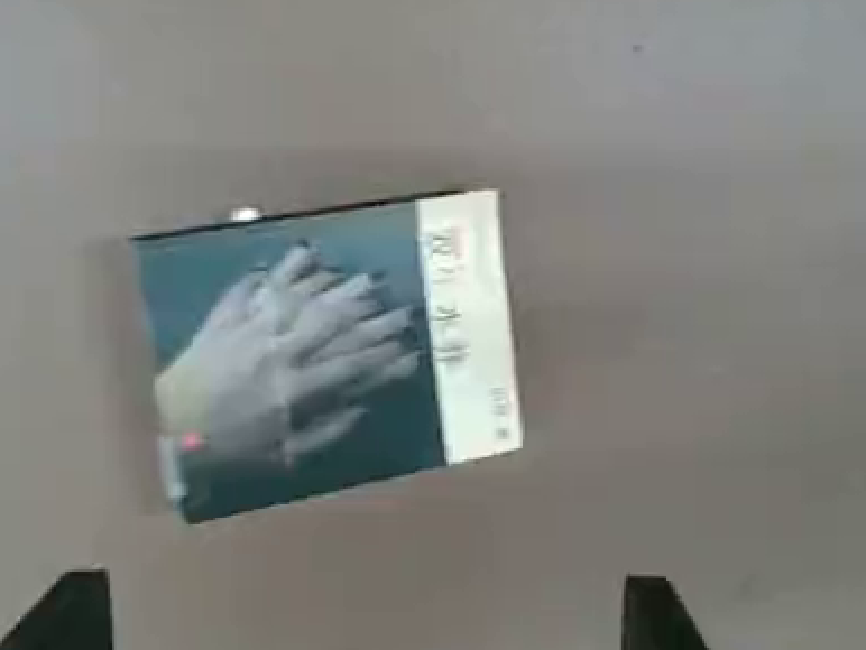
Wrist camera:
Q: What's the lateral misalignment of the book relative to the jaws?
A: left 5.1 cm
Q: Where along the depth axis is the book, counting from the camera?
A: about 50.0 cm
